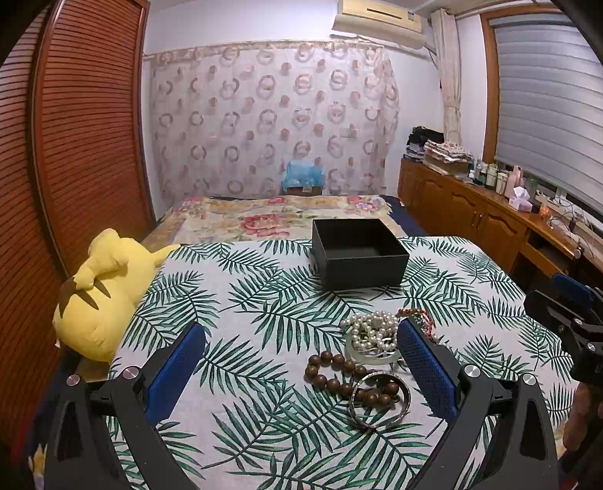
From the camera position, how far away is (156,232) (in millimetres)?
1019

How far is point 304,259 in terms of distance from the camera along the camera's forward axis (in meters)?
0.415

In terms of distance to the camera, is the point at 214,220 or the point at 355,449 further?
the point at 214,220

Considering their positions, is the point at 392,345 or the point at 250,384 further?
the point at 392,345

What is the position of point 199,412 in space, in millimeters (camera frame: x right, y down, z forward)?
(-101, 163, 176)

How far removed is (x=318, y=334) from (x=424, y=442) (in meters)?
0.180

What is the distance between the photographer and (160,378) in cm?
6.3

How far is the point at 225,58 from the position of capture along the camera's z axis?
153.8 cm

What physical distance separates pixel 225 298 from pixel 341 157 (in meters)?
2.044

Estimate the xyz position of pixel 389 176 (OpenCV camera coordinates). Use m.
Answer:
(0.891, -0.696, 2.226)

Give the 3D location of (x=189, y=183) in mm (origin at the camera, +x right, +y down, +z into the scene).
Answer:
(-1063, -594, 2049)

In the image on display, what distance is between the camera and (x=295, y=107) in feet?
6.089

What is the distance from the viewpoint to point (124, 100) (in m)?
0.771

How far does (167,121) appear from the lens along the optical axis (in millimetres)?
1724

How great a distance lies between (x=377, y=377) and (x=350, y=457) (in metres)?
0.091

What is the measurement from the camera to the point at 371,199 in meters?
1.549

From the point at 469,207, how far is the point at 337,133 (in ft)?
4.280

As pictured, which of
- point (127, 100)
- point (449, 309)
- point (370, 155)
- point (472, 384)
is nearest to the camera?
point (472, 384)

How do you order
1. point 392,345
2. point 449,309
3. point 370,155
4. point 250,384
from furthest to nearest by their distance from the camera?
1. point 370,155
2. point 449,309
3. point 392,345
4. point 250,384

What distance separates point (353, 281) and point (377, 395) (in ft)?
0.563

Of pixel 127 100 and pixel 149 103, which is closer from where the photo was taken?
pixel 127 100

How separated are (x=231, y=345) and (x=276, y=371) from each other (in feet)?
0.209

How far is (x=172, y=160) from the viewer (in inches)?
75.37
